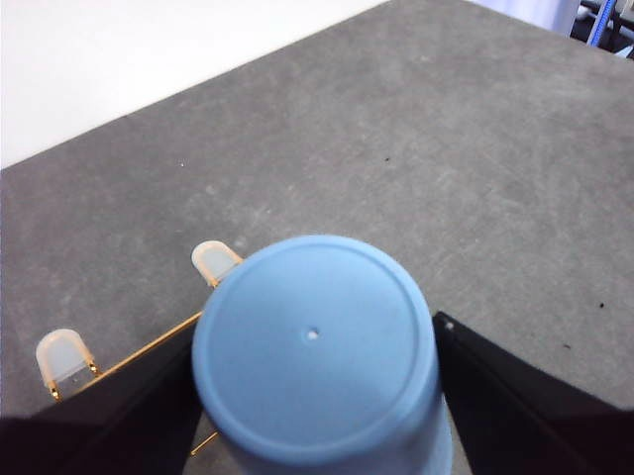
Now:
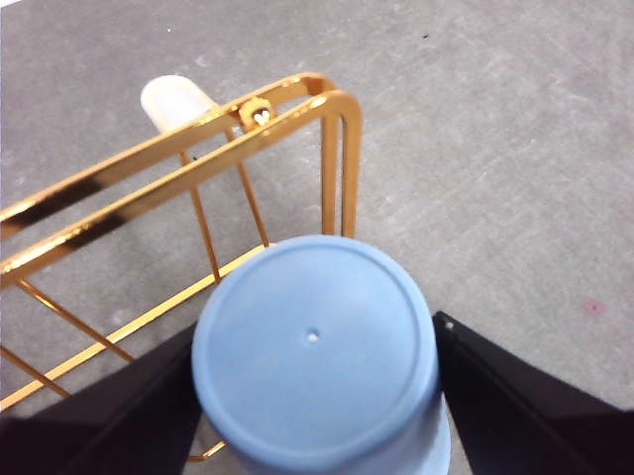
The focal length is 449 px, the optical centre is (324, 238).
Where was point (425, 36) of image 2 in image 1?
[387, 159]
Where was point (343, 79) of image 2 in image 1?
[324, 198]
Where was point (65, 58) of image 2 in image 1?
[98, 193]
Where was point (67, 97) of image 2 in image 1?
[102, 225]
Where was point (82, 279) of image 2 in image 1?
hidden
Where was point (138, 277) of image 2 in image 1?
hidden
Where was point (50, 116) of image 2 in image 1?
[88, 242]
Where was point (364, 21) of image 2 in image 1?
[338, 149]
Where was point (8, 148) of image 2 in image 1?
[54, 272]
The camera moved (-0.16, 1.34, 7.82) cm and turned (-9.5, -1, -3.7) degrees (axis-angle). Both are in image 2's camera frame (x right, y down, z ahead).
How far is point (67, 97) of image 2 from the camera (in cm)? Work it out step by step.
Match in image 1: (102, 225)
Lens distortion: small
With the camera's turn undone = (102, 225) rotated by (9.5, 1, 3.7) degrees = (111, 136)
Shift in x = 111 - 67 = 44 px
Pixels from centre = 111 - 324 = -213 px
Depth = (focal length * move right - pixels from centre * move ahead) / shift = (449 * (-0.16) - (-213) * 7.82) / 44 = (-71.84 - (-1665.66)) / 44 = 1593.82 / 44 = 36.2 cm
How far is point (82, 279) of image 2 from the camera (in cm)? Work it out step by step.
Match in image 1: hidden, so can't triangulate
Depth: about 28.0 cm
